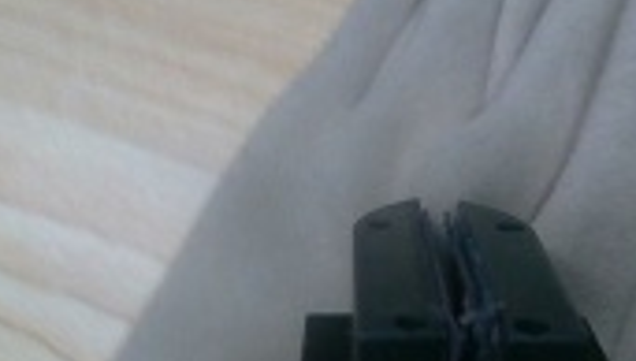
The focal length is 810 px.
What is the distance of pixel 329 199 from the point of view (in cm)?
11.2

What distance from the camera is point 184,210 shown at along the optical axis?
139 millimetres

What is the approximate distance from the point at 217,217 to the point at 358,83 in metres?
0.03

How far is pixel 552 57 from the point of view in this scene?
12.2 centimetres

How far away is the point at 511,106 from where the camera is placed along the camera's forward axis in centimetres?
11.7

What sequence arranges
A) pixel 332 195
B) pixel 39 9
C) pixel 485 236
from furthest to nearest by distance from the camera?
pixel 39 9 → pixel 332 195 → pixel 485 236

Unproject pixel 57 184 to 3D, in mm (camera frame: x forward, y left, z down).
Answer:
(144, 46, 1)

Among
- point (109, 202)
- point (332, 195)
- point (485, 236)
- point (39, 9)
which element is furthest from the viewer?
point (39, 9)

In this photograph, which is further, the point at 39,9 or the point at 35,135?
the point at 39,9

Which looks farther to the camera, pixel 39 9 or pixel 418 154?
pixel 39 9

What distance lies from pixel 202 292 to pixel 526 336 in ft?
0.16

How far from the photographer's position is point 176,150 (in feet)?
0.48

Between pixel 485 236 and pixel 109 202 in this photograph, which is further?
pixel 109 202

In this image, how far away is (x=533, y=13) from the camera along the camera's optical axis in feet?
0.44

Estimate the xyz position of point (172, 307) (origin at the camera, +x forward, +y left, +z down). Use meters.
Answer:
(0.108, 0.019, 0.017)

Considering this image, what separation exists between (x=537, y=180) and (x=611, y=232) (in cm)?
1.4

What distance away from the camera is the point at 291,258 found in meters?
0.10

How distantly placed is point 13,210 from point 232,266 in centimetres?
5.5

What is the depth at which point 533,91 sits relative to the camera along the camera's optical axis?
11.7 cm

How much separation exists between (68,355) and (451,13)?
3.29 inches

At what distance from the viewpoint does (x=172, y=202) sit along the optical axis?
140 millimetres

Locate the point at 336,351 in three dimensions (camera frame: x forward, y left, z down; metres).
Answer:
(0.082, -0.002, 0.018)
